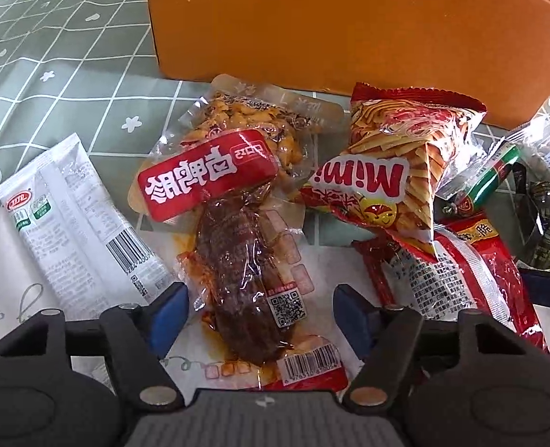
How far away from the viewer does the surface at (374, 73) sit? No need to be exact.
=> 8 inches
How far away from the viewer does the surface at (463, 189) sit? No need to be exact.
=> 7 inches
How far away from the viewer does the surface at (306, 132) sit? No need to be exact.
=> 7 inches
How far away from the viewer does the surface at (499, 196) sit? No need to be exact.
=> 8 inches
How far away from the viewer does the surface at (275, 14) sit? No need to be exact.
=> 7 inches
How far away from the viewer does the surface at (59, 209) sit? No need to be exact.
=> 7 inches
